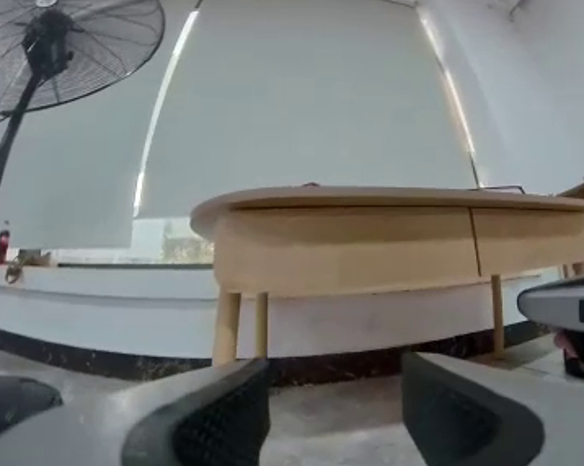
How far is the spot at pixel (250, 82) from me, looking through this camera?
1.221 metres
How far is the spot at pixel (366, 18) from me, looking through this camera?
1.404 metres
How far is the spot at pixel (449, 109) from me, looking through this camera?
1.224 metres
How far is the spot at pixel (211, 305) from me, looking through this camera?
0.780 metres
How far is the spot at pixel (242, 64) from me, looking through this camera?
1.253 metres
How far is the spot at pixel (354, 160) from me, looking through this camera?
1.120 metres
